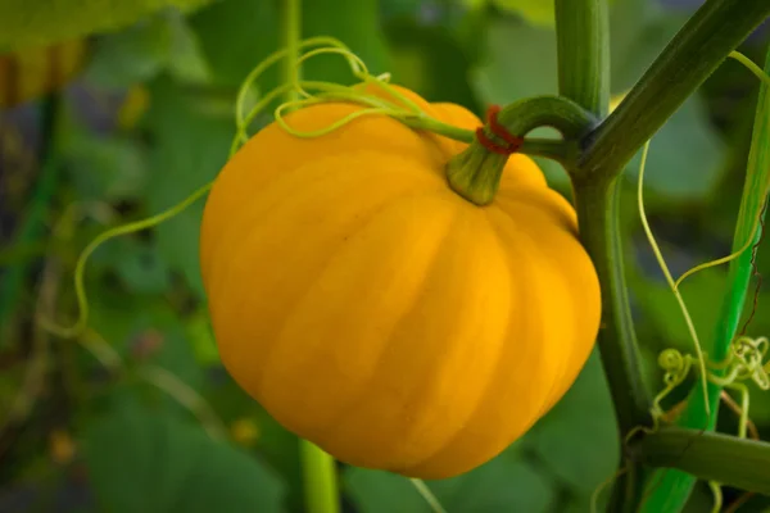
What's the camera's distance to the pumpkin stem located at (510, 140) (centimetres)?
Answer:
That's 43.5 centimetres.
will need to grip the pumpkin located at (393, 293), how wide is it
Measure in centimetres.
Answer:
Around 14.9 centimetres across.
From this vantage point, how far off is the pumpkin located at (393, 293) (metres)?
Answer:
0.412 metres from the camera.
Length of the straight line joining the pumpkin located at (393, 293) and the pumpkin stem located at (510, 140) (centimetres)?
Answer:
Roughly 7.5 centimetres in a straight line.
